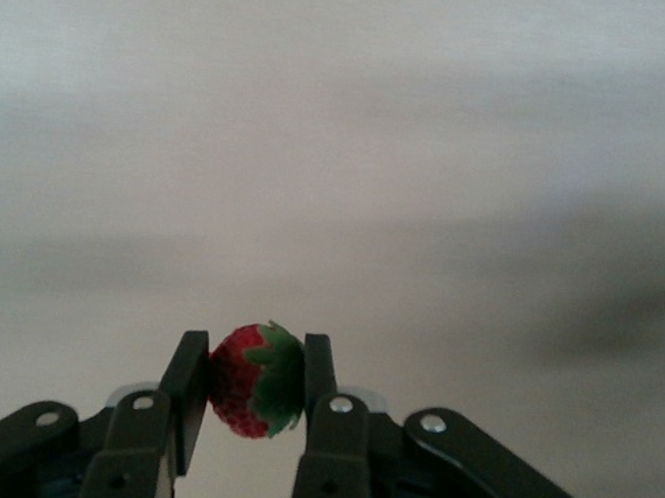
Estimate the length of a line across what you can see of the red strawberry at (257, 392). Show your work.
Real size ≈ 3.1 cm
Edge pixels: (257, 324), (257, 438)
Apparent size = 438 − 324 = 114 px
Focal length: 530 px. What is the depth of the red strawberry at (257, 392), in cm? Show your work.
Distance = focal length × real size / apparent size = 530 × 3.1 / 114 = 14.4 cm
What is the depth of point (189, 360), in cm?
14.1
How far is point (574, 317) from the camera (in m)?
0.321
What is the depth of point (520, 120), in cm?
29.5
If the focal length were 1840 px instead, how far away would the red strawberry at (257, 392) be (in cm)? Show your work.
Distance = focal length × real size / apparent size = 1840 × 3.1 / 114 = 50.0 cm
